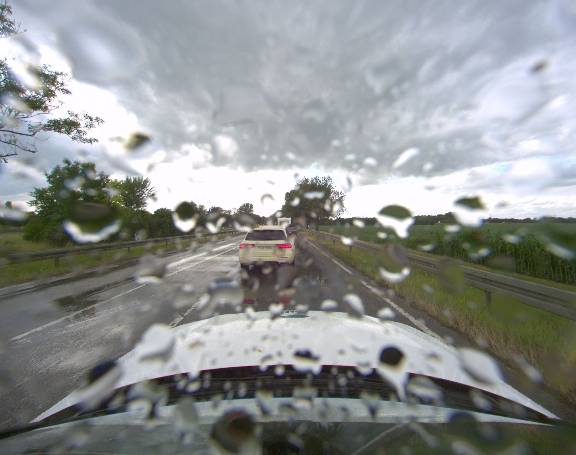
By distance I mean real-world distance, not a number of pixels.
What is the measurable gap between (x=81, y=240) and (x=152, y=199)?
71.6 ft

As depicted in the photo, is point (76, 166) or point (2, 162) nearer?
point (2, 162)

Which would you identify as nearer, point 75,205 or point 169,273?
point 169,273

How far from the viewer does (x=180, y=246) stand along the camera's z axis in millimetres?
16818

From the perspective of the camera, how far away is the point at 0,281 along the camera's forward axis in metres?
6.83

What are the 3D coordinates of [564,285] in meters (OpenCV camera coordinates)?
(9.39, 1.94, 8.08)

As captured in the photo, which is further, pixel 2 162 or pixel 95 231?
pixel 95 231

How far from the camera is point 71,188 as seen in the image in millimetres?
25190

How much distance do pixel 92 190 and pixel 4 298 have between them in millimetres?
24975

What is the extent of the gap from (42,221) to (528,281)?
147ft

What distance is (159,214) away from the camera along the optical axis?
40212 millimetres

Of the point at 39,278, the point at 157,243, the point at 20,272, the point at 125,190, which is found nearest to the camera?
the point at 39,278

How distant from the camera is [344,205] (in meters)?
42.8

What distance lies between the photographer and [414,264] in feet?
18.8

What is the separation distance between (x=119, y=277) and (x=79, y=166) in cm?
2766

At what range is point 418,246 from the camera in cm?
1838

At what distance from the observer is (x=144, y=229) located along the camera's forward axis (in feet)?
117

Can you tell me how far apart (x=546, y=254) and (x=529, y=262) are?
91cm

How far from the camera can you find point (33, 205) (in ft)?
97.7

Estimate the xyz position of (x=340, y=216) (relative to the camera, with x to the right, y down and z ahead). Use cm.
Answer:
(967, -203, 4311)

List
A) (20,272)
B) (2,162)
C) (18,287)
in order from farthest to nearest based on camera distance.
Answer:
(2,162)
(20,272)
(18,287)

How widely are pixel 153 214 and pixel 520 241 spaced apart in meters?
44.6

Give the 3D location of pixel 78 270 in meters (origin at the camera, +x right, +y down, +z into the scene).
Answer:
(-7.55, 1.52, 8.46)
